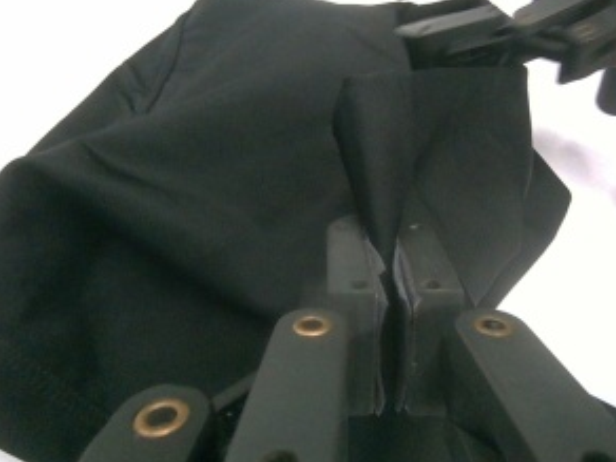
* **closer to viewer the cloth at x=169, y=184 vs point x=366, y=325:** Point x=366, y=325
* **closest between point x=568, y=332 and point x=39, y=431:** Point x=39, y=431
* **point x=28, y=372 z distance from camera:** 0.118 m
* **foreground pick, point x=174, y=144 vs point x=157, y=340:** Point x=157, y=340
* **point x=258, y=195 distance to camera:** 0.172 m
